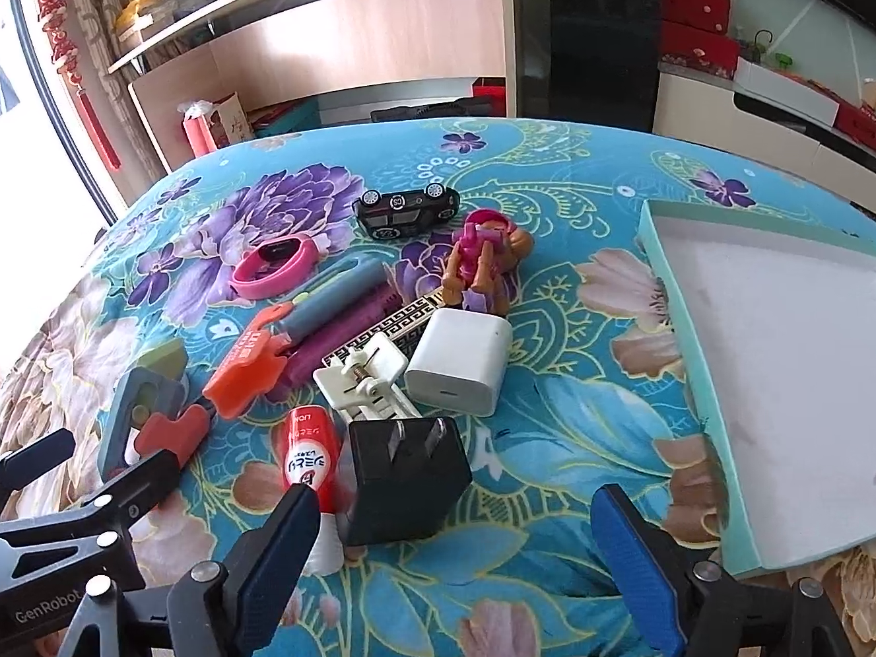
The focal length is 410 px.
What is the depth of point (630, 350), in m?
0.201
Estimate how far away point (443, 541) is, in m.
0.158
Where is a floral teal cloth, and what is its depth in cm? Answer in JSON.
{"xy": [484, 653], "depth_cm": 12.9}
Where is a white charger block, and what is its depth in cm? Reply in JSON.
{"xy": [459, 360], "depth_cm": 17.8}
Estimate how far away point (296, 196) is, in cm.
32.4
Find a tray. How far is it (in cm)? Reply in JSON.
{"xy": [781, 340], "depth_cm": 18.9}
